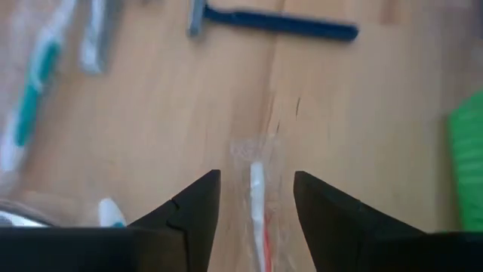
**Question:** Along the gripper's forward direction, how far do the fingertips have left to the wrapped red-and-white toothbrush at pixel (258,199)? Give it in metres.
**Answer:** 0.03

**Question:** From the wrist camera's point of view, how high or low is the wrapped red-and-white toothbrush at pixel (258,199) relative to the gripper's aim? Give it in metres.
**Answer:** 0.03 down

